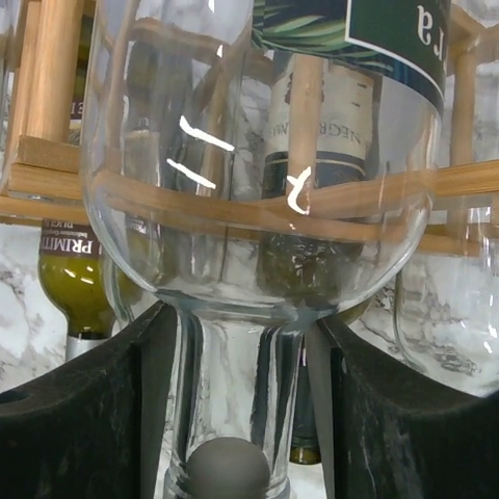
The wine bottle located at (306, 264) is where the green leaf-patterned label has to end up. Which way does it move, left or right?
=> left
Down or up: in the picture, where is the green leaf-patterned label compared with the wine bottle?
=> up
